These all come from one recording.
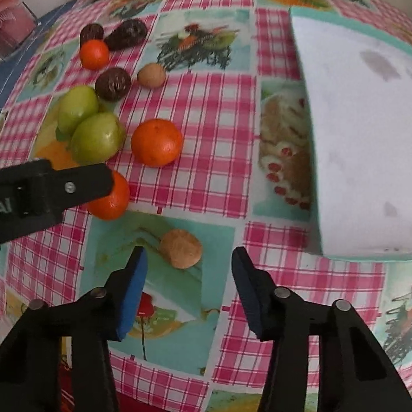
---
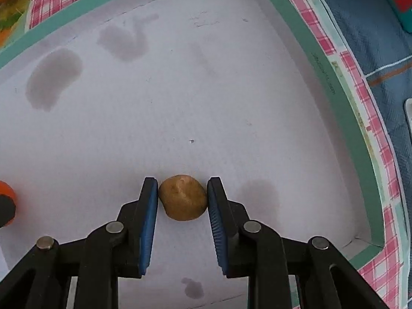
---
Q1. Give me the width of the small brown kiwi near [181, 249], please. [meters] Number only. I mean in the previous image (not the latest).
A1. 0.028

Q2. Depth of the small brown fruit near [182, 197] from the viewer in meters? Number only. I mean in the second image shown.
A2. 0.110

